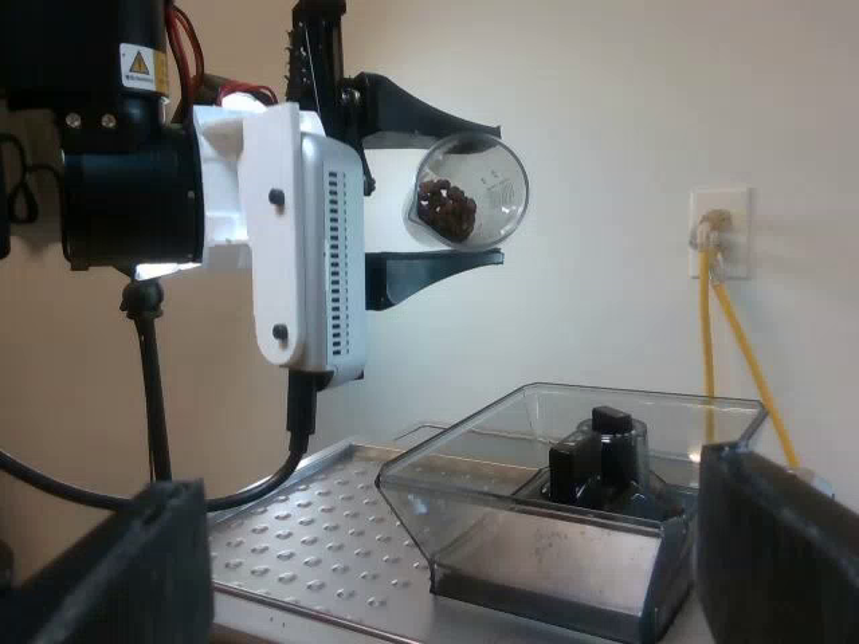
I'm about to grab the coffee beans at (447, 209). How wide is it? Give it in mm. approximately 30 millimeters
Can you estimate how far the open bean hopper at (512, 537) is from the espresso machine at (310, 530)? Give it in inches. approximately 5.9 inches
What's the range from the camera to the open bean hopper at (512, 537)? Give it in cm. approximately 33.7 centimeters
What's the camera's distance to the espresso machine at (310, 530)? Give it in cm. approximately 44.7 centimeters
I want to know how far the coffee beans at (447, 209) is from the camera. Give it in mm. approximately 376 millimeters
